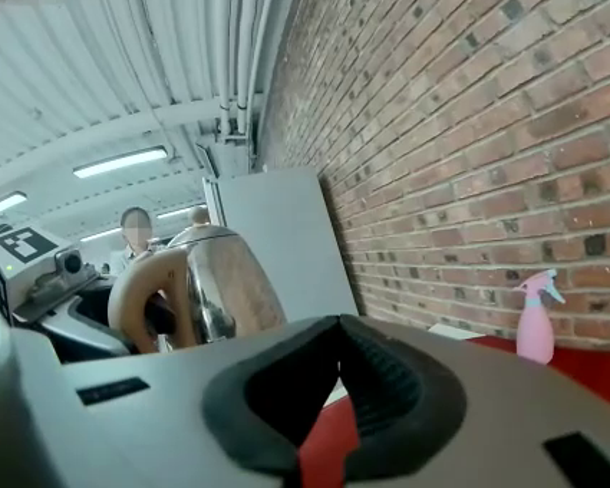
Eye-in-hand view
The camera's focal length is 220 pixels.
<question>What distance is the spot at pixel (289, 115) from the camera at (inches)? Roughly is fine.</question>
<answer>Approximately 54in.</answer>
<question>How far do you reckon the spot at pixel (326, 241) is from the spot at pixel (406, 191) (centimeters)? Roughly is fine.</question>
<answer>roughly 52cm</answer>
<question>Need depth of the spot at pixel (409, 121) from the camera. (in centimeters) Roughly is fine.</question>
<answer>It's about 49cm away.</answer>
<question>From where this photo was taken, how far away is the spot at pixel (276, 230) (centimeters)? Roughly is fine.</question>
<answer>Close to 100cm.</answer>
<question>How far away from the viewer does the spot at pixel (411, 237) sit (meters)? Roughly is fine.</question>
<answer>0.65m.</answer>
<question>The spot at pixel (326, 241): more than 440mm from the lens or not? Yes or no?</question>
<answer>Yes</answer>
